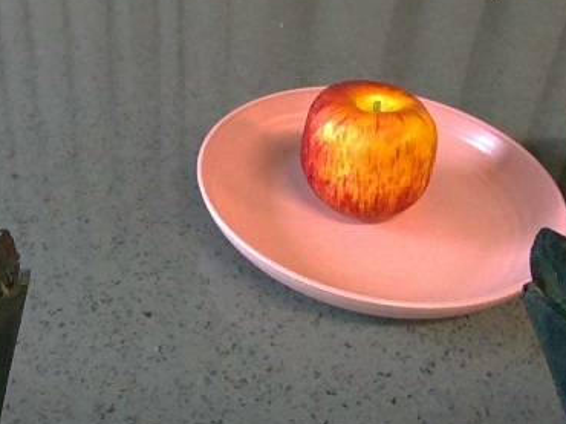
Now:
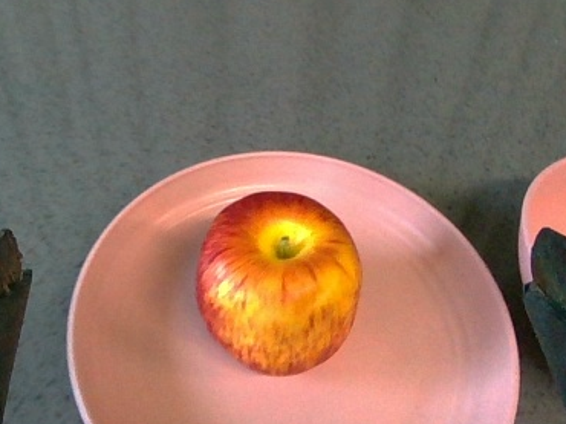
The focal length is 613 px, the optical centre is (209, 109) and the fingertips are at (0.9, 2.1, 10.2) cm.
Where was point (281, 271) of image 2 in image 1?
[375, 114]
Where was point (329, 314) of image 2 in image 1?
[412, 151]
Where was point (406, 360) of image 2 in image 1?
[470, 229]
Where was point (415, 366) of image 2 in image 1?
[478, 233]
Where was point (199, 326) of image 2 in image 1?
[297, 190]
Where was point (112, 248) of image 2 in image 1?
[228, 132]
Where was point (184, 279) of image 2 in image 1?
[283, 167]
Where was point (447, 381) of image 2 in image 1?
[506, 244]
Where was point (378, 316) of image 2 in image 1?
[447, 202]
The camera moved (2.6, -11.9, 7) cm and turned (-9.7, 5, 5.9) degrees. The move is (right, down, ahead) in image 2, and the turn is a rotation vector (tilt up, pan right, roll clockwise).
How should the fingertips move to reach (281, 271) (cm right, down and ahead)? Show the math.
In image 1: (375, 114)
Lens distortion: small
Without the rotation = (375, 114) rotated by (9.7, -5, -5.9) degrees = (315, -4)
Parallax in y = -4 - 271 = -275 px
Pixels from centre = -4 - 109 = -113 px
Depth = (focal length * move down - pixels from centre * move ahead) / parallax = (613 * (-11.9) - (-113) * 7) / (-275) = (-7294.7 - (-791)) / (-275) = -6503.7 / (-275) = 23.6 cm
Right of the camera = (x - centre x) * depth / focal length = (281 - 209) * 23.6 / 613 = 2.8 cm
Down from the camera = (y - centre y) * depth / focal length = (271 - 109) * 23.6 / 613 = 6.2 cm
Offset = (right, down, depth) - fingertips = (2.8, 6.2, 23.6) - (0.9, 2.1, 10.2) = (1.9, 4.1, 13.4) cm
If I closed now, would that point be between the fingertips? no
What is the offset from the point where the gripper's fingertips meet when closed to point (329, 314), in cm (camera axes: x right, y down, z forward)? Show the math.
In image 1: (412, 151)
Lens distortion: small
Without the rotation = (412, 151) rotated by (9.7, -5, -5.9) degrees = (353, 29)
Parallax in y = 29 - 314 = -285 px
Pixels from centre = 29 - 109 = -80 px
Depth = (focal length * move down - pixels from centre * move ahead) / parallax = (613 * (-11.9) - (-80) * 7) / (-285) = (-7294.7 - (-560)) / (-285) = -6734.7 / (-285) = 23.6 cm
Right of the camera = (x - centre x) * depth / focal length = (329 - 209) * 23.6 / 613 = 4.6 cm
Down from the camera = (y - centre y) * depth / focal length = (314 - 109) * 23.6 / 613 = 7.9 cm
Offset = (right, down, depth) - fingertips = (4.6, 7.9, 23.6) - (0.9, 2.1, 10.2) = (3.7, 5.8, 13.4) cm
If I closed now, would that point be between the fingertips? no
